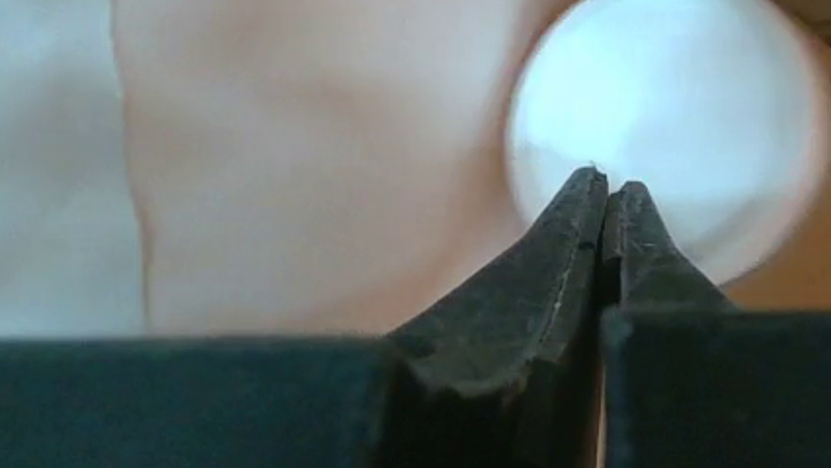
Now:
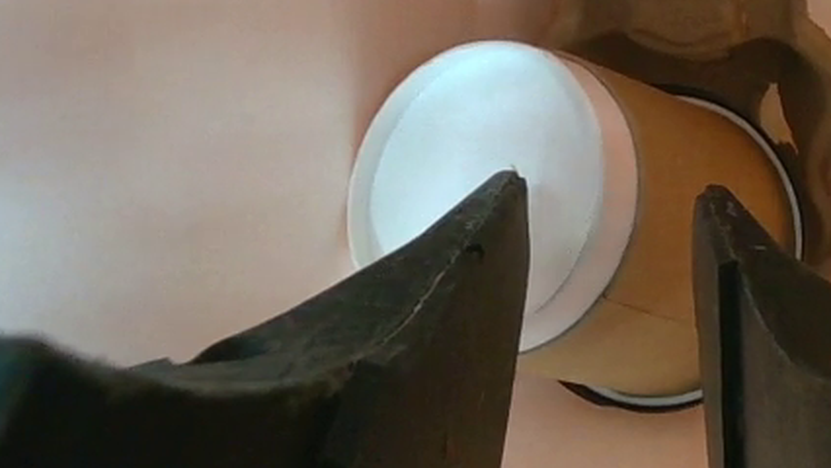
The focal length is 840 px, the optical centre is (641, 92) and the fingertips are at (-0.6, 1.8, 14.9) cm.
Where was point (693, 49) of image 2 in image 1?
[823, 30]
